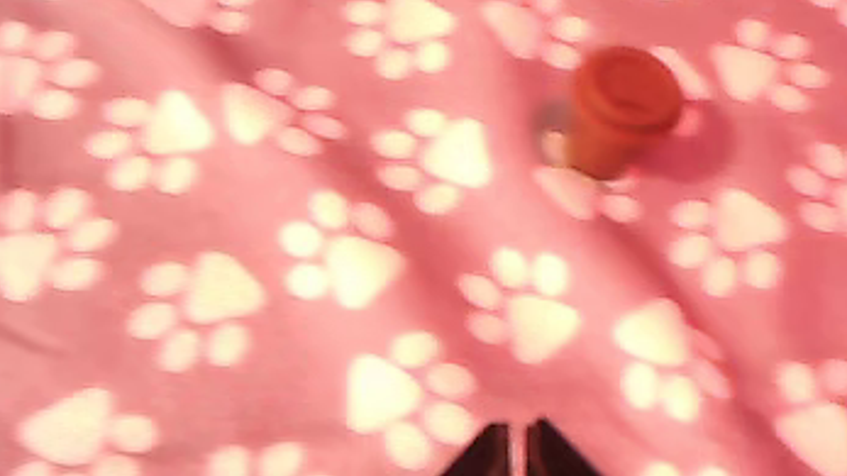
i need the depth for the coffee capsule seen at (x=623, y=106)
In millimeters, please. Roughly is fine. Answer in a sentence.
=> The distance between the camera and the coffee capsule seen at (x=623, y=106) comes out to 282mm.
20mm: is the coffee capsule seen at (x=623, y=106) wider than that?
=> Yes
